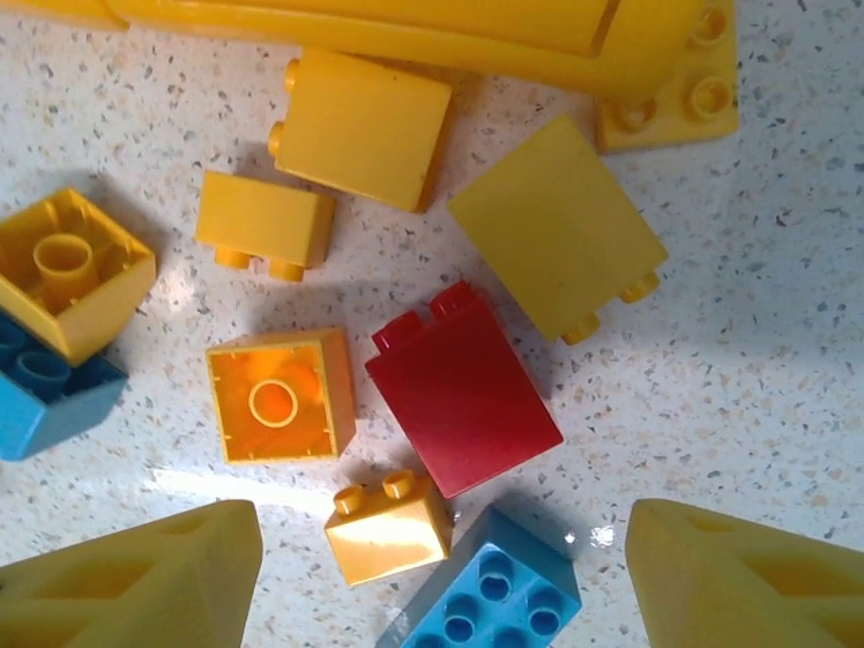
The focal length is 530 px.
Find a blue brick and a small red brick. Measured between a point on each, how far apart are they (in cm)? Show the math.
Blue brick: at (486, 600), depth: about 13.8 cm
Small red brick: at (463, 389), depth: about 12.1 cm
Difference in the image plane: about 5.8 cm
Depth difference = 13.8 - 12.1 = 1.7 cm
Distance = sqrt(difference in the image plane^2 + depth difference^2) = sqrt(5.8^2 + 1.7^2) = 6.0 cm
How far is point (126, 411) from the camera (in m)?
0.167
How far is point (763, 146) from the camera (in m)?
0.134
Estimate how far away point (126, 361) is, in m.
0.164
